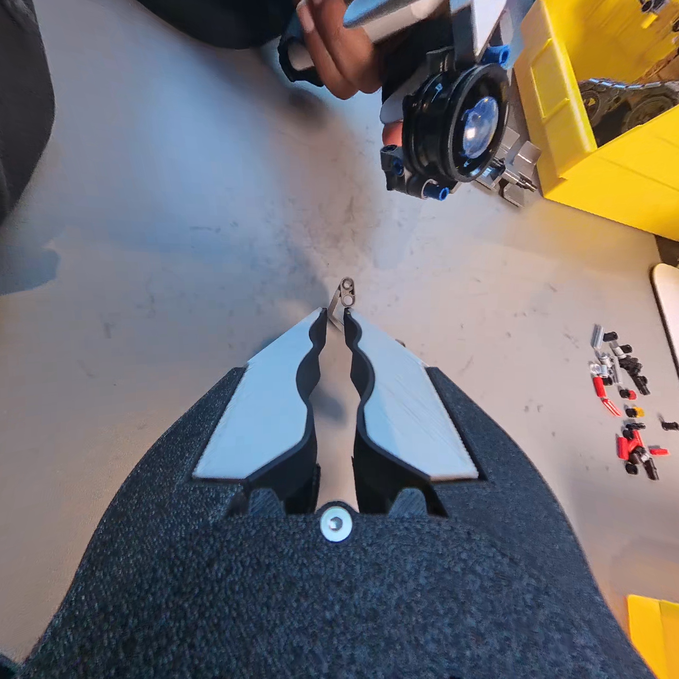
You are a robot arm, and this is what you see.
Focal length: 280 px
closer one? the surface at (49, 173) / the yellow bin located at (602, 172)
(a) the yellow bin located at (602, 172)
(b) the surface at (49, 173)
(b)
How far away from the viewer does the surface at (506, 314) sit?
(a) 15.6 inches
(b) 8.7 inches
(b)
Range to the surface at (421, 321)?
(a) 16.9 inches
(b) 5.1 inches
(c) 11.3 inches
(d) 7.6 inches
(d)
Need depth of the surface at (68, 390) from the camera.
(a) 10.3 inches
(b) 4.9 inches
(b)
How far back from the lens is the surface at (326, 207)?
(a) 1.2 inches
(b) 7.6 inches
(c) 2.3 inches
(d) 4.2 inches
(b)
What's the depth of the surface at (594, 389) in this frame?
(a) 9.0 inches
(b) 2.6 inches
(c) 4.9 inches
(a)
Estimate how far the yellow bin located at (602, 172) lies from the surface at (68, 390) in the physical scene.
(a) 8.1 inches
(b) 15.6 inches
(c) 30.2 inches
(b)
